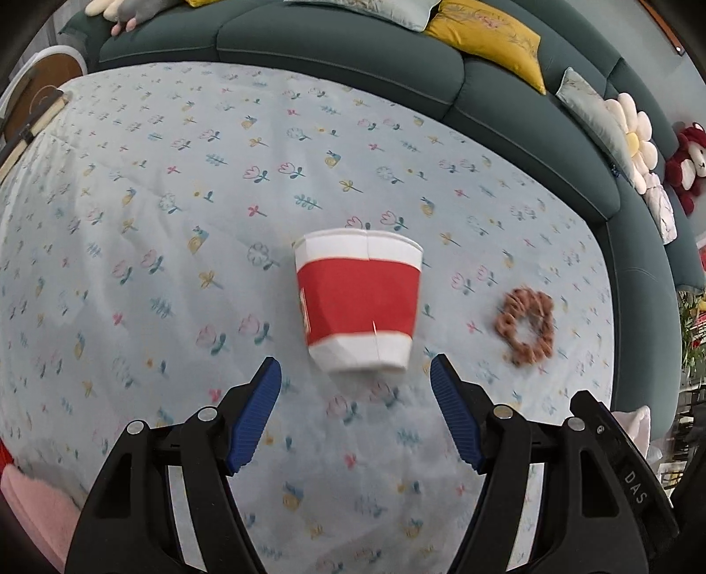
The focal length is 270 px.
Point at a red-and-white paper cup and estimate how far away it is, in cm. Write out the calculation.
Pixel: (358, 280)
Opposite edges: (300, 301), (418, 296)
Size in pixels = sqrt((418 - 300)**2 + (301 - 296)**2) = 118 px
True size ~ 7.3 cm
Depth = focal length * true size / size in pixels = 270 * 7.3 / 118 = 16.7 cm
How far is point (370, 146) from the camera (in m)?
0.246
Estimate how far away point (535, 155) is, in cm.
57.6
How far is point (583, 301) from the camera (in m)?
0.256
